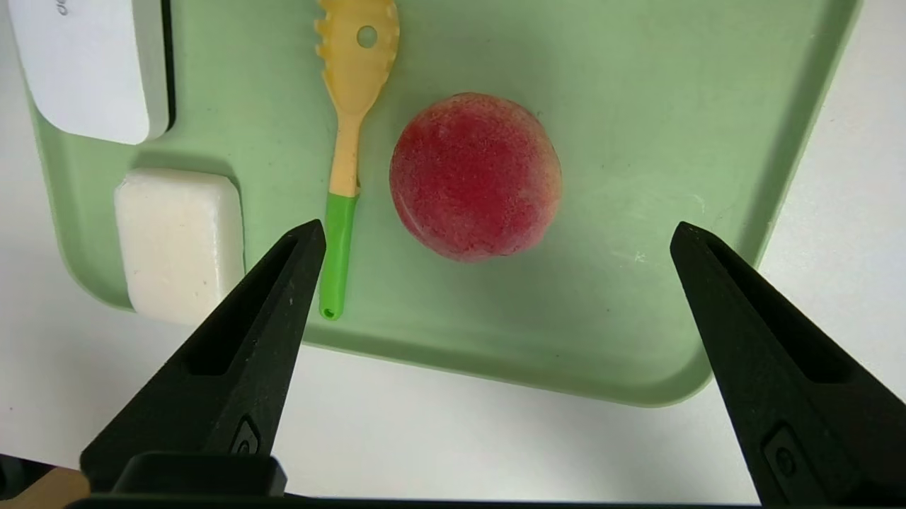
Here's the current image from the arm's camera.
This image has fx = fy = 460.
Before I pick it up, is the peach seen at (476, 184) wider than 3.1 centimeters? True or false?
Answer:
true
How far from the camera would you say the peach seen at (476, 184) is (centimeters)? Digits only.
Answer:
16.4
